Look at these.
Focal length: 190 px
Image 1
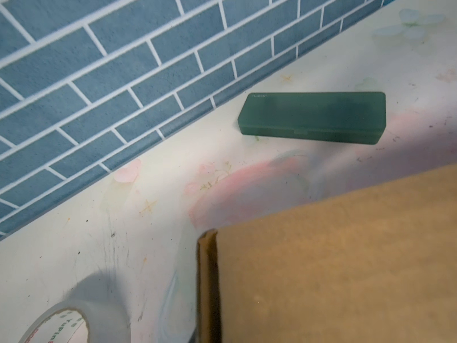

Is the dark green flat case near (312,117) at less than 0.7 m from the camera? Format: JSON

{"result": true}

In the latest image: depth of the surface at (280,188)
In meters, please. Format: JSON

{"result_m": 0.250}

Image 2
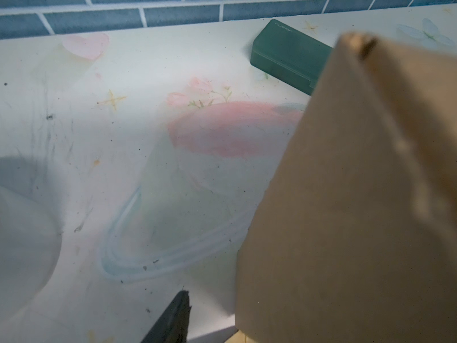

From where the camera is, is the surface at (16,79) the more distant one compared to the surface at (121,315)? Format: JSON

{"result": true}

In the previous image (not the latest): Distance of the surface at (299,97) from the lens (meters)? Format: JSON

{"result_m": 0.301}

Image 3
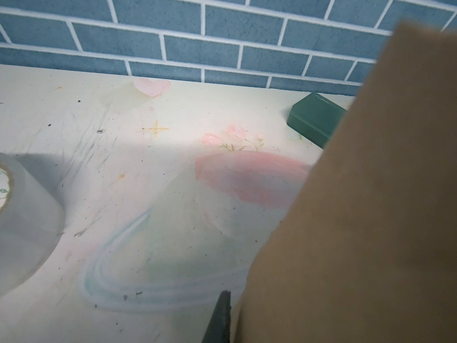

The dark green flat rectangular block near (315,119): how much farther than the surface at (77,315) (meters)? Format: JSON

{"result_m": 0.136}

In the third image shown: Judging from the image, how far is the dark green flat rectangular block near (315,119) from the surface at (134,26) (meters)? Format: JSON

{"result_m": 0.296}

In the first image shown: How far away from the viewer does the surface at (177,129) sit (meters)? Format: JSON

{"result_m": 0.423}

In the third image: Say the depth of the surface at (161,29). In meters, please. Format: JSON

{"result_m": 0.318}

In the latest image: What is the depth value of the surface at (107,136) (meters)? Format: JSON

{"result_m": 0.236}

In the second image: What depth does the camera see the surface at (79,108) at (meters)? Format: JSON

{"result_m": 0.224}

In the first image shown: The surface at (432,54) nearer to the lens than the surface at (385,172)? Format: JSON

{"result": false}

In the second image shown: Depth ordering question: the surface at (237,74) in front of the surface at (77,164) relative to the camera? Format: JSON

{"result": false}

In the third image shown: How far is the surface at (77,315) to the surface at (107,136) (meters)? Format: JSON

{"result_m": 0.172}

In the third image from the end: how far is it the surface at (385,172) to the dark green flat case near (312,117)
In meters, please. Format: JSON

{"result_m": 0.112}

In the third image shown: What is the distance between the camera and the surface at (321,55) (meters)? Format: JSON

{"result_m": 0.356}

